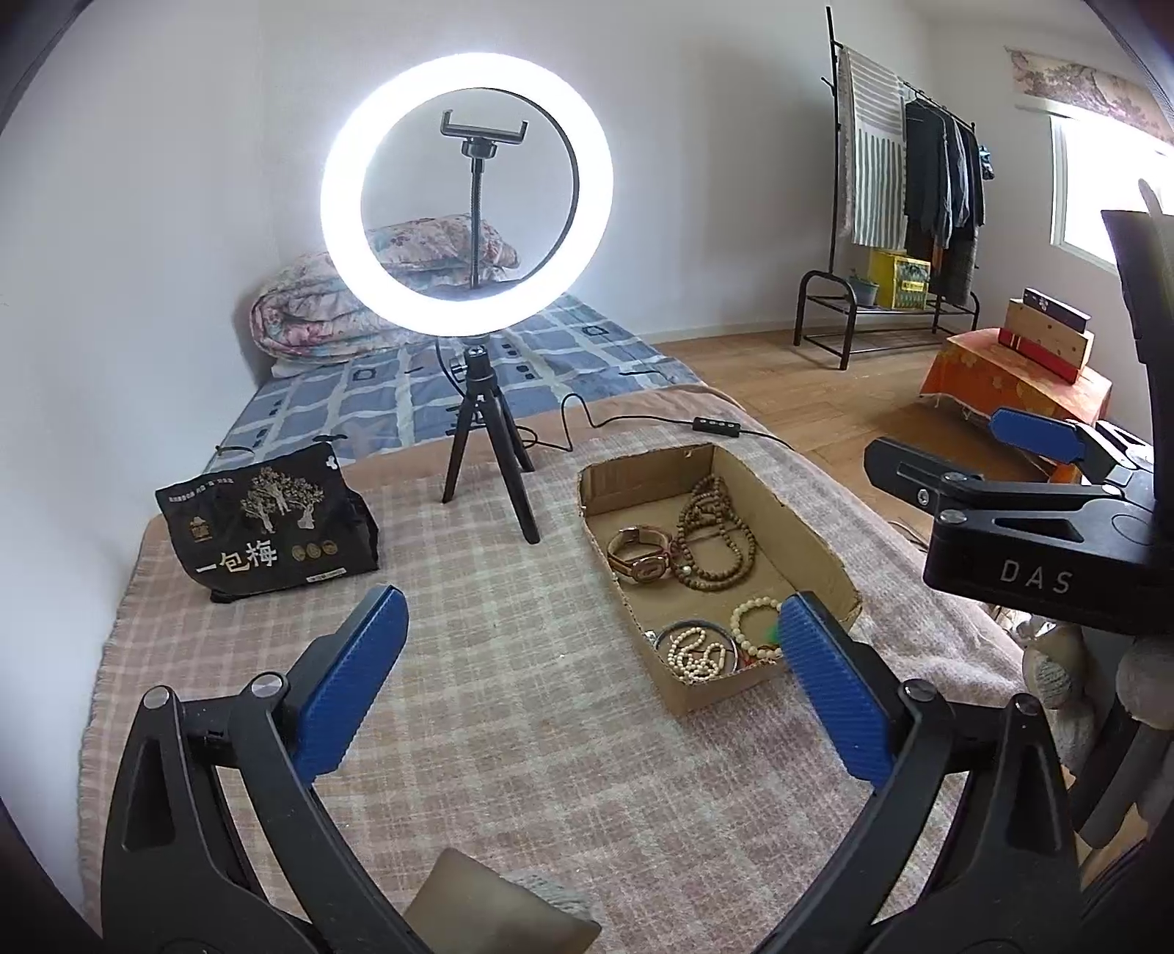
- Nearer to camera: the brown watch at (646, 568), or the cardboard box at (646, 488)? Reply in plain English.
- In the comparison between the brown watch at (646, 568) and the cardboard box at (646, 488), the closer to the camera is the brown watch.
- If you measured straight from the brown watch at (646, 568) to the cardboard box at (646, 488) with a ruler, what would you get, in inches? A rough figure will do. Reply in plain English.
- The straight-line distance between the brown watch at (646, 568) and the cardboard box at (646, 488) is 5 inches.
